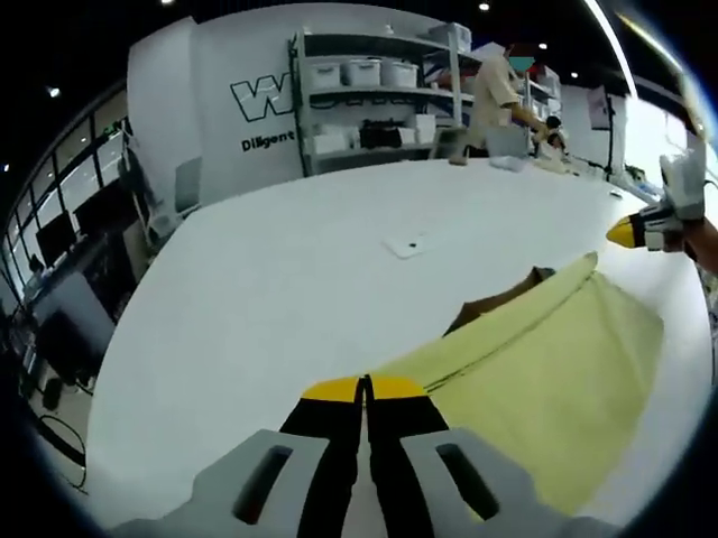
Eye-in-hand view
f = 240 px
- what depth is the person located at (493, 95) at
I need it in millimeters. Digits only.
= 956
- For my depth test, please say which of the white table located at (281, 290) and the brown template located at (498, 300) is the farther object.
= white table
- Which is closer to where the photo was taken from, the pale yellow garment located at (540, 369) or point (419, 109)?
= pale yellow garment located at (540, 369)
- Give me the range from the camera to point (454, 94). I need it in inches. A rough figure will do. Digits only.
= 68
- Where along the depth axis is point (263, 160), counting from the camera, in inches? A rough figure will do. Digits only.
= 79
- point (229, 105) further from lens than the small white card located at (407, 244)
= yes
